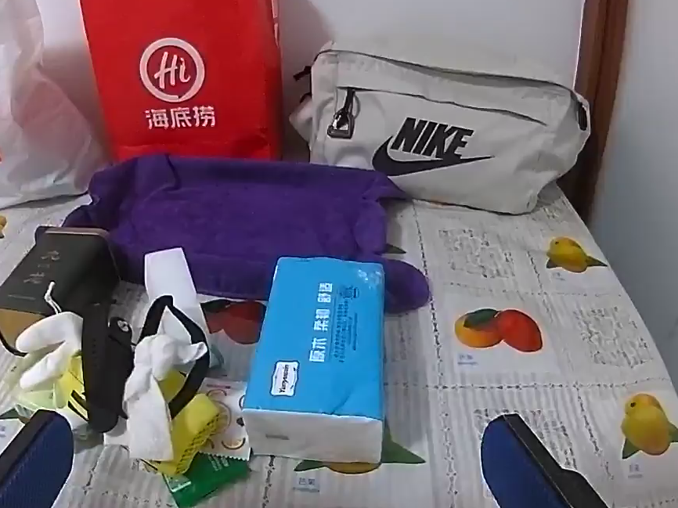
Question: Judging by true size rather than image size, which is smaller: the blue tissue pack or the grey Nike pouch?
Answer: The blue tissue pack.

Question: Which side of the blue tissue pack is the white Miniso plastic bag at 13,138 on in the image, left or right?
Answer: Left.

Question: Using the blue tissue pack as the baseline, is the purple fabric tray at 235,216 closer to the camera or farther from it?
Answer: Farther.

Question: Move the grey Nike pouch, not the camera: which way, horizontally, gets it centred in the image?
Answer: Left.

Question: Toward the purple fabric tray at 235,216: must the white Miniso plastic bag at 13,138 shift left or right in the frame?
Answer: Right.

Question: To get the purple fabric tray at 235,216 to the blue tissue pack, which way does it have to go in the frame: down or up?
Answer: Down.

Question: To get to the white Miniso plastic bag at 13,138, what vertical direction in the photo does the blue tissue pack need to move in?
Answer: Up.

